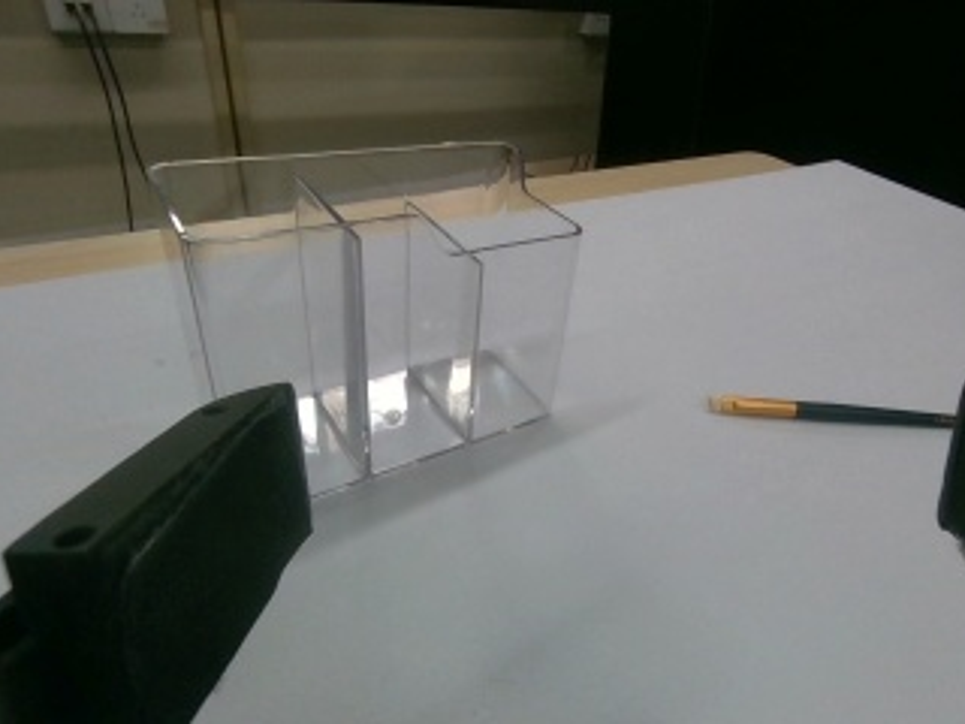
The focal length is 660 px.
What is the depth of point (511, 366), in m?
0.251
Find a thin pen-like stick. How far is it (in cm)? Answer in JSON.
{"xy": [725, 402], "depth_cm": 30.0}
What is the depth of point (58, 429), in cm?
24.0
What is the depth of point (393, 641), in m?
0.190
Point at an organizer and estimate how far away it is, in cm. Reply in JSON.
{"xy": [381, 260], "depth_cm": 19.2}
